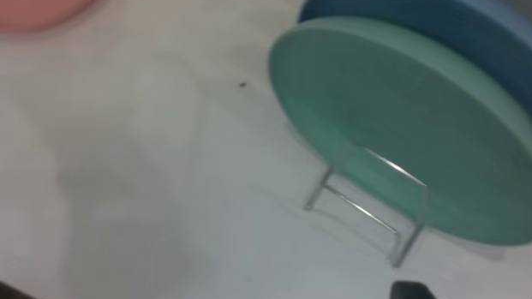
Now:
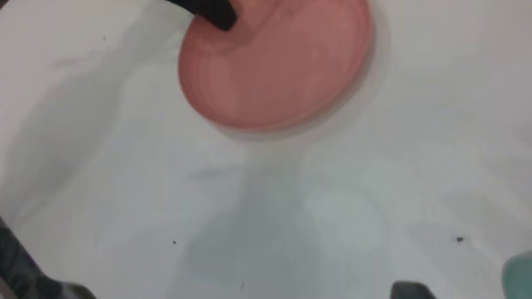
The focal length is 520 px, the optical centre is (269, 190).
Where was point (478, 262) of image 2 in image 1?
[262, 99]
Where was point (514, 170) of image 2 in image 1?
[274, 20]
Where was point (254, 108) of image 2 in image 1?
[29, 8]
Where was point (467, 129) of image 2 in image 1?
out of view
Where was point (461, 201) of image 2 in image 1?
[239, 54]
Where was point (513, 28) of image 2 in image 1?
out of view
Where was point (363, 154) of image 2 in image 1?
[148, 32]
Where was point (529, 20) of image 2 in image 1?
out of view
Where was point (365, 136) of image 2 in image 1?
[146, 15]
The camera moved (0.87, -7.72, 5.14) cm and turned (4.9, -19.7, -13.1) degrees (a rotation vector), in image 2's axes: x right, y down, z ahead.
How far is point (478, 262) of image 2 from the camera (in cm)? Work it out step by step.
Match in image 1: (262, 99)
Lens distortion: small
Without the rotation = (262, 99) rotated by (-4.9, 19.7, 13.1) degrees = (462, 162)
Disparity in y = 162 − 262 = -100 px
Pixels from centre = 162 − 190 = -28 px
Depth = (focal length × move down − pixels from centre × move ahead) ÷ disparity = (520 × (-7.72) − (-28) × 5.14) ÷ (-100) = (-4014.4 − (-143.92)) ÷ (-100) = -3870.48 ÷ (-100) = 38.7 cm
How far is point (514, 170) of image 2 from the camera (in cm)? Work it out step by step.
Match in image 1: (274, 20)
Lens distortion: small
Without the rotation = (274, 20) rotated by (-4.9, 19.7, 13.1) degrees = (494, 84)
Disparity in y = 84 − 170 = -86 px
Pixels from centre = 84 − 190 = -106 px
Depth = (focal length × move down − pixels from centre × move ahead) ÷ disparity = (520 × (-7.72) − (-106) × 5.14) ÷ (-86) = (-4014.4 − (-544.84)) ÷ (-86) = -3469.56 ÷ (-86) = 40.3 cm
